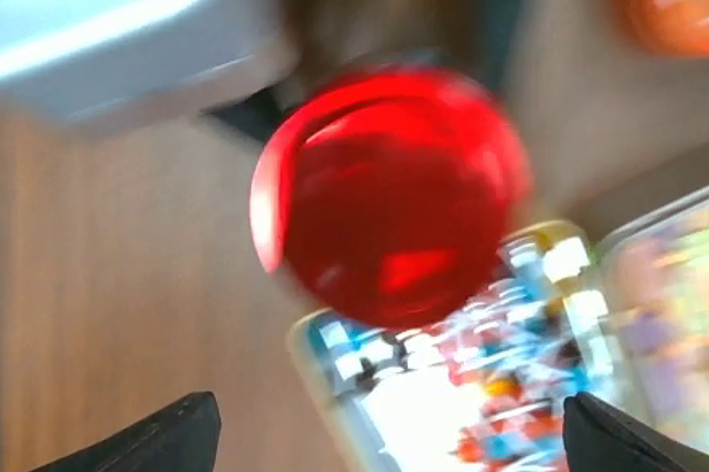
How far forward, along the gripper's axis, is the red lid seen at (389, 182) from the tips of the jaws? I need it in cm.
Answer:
4.1 centimetres
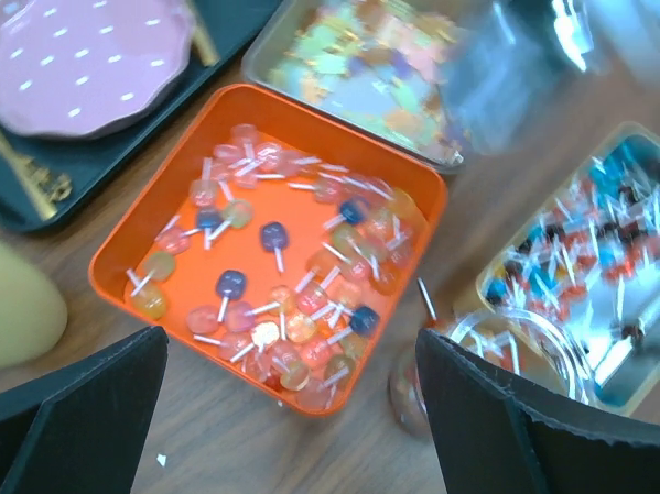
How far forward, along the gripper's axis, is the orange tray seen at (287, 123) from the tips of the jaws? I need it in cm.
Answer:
22.8 centimetres
